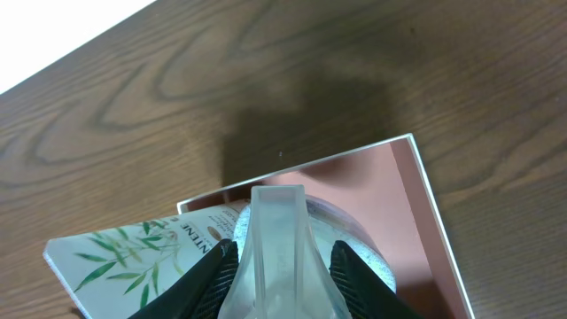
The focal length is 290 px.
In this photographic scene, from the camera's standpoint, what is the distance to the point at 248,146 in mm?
319

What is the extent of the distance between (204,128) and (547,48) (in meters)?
0.346

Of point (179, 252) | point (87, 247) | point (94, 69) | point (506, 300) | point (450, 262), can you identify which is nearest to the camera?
point (87, 247)

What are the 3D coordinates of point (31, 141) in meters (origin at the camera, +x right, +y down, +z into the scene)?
(-0.334, -0.023, 0.381)

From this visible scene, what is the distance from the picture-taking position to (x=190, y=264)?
6.22 inches

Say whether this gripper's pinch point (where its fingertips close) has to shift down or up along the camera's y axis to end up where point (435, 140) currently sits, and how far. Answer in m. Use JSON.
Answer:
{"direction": "up", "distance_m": 0.052}

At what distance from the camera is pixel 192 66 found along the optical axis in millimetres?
334

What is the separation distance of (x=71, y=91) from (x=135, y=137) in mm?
114

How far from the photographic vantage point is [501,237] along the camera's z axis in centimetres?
26.7

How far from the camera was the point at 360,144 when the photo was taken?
0.968ft

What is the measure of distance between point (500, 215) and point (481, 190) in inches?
1.12

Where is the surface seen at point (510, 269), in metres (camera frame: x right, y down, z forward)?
(0.214, 0.104, 0.265)

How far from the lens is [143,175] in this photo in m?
0.345

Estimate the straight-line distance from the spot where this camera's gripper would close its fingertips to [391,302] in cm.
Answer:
4.3

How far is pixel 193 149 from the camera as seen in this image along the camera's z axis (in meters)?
0.332

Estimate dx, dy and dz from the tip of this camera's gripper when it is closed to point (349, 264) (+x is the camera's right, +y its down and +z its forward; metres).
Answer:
(0.019, -0.006, -0.017)

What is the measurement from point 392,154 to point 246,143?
0.505 feet

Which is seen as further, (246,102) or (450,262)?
(246,102)

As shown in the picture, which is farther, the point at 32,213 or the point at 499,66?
the point at 32,213

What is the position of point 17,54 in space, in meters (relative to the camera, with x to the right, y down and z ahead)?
(-0.319, -0.125, 0.345)

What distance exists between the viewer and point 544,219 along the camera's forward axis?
260mm

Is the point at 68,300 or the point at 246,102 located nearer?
the point at 246,102

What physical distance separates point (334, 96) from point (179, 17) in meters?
0.207

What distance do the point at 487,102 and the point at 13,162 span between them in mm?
574

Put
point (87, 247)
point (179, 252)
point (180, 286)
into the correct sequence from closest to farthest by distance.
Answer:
point (180, 286), point (87, 247), point (179, 252)

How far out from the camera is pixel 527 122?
264 mm

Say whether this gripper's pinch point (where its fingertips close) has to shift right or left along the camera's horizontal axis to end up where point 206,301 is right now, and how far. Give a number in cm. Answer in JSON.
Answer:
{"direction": "left", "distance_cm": 1.8}
